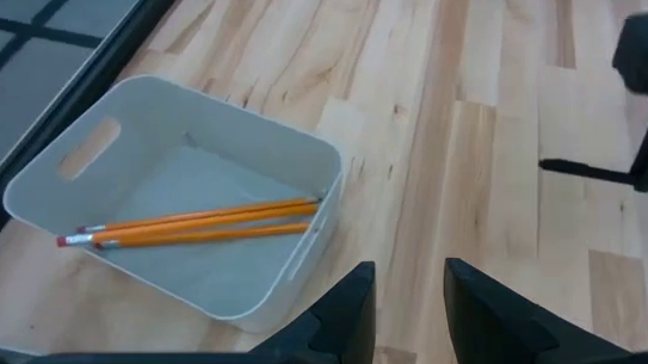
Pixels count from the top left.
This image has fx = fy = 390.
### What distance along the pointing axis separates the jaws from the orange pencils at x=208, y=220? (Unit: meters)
0.175

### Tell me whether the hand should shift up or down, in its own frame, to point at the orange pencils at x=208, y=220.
down

